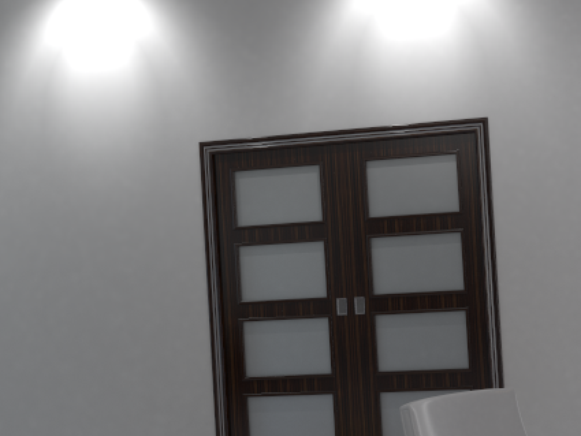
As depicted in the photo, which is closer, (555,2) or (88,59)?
(555,2)

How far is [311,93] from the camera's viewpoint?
716 centimetres

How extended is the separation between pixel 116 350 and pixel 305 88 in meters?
1.98

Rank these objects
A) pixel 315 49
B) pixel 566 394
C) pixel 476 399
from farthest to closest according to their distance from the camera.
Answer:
pixel 315 49
pixel 566 394
pixel 476 399

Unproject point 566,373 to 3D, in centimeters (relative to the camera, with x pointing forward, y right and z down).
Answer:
(662, 154, 87)

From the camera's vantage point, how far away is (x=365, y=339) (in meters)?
7.04

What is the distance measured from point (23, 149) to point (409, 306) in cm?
265

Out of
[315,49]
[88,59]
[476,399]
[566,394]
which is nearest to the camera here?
[476,399]

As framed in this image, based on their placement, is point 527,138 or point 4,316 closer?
point 527,138

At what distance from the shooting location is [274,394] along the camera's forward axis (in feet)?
23.7

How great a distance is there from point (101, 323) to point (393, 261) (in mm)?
1875

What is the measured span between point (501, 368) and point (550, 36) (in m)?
1.89

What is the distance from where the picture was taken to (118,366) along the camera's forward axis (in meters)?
7.55

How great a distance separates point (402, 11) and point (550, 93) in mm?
987

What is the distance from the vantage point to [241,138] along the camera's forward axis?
23.9ft

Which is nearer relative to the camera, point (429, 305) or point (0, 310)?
point (429, 305)

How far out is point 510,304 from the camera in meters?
6.74

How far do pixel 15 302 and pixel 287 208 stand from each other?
1.87 metres

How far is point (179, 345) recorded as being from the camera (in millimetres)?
7411

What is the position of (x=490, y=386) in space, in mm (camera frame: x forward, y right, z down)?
(6790, 1130, 955)

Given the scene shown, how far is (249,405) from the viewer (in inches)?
287

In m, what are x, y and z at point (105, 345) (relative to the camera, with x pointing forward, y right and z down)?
(7.58, -1.12, 0.78)

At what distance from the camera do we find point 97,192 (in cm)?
762
